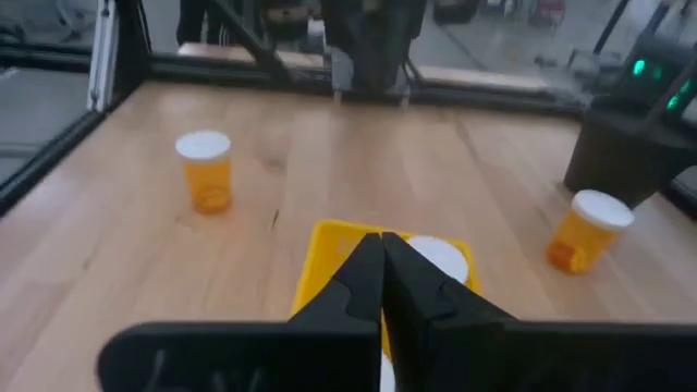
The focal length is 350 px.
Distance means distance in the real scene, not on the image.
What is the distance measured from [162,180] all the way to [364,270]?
34.0 centimetres

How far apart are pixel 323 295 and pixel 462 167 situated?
16.20 inches

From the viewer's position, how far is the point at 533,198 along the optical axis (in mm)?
413

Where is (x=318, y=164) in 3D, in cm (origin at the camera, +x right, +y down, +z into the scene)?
(-3.6, -3.7, 41.3)

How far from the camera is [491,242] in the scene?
13.67 inches

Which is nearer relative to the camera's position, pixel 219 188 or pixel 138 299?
pixel 138 299

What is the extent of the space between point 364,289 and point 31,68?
675 millimetres

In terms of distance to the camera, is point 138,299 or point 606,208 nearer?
point 138,299

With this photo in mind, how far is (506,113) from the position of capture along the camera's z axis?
60.0 cm

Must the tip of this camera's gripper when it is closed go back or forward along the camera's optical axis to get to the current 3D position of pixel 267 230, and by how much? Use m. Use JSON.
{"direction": "forward", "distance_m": 0.212}

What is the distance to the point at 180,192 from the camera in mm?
346

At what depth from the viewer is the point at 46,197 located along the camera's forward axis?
0.318 meters

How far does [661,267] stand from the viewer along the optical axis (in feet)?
1.143

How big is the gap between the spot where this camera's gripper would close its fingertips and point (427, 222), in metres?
0.257

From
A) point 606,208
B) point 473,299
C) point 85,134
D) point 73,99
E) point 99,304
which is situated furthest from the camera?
point 73,99

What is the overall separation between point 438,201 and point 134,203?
0.303m

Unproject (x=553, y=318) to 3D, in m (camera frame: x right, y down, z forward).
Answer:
(0.166, 0.098, 0.284)

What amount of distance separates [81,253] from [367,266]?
293 millimetres

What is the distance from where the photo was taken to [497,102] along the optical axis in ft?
1.947

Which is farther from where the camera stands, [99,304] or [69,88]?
[69,88]

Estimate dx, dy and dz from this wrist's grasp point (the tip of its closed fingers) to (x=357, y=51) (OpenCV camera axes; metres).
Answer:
(-0.003, -0.137, 0.178)

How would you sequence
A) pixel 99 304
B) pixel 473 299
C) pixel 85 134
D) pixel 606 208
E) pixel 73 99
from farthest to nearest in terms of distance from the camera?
pixel 73 99, pixel 85 134, pixel 606 208, pixel 99 304, pixel 473 299

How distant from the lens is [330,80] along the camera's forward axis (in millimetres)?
563

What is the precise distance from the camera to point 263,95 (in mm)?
540

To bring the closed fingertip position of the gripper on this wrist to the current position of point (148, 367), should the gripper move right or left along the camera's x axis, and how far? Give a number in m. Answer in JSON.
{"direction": "left", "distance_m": 0.030}

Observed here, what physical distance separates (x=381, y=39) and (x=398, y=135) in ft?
0.728

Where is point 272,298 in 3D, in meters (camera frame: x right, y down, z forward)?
(-0.058, 0.077, 0.267)
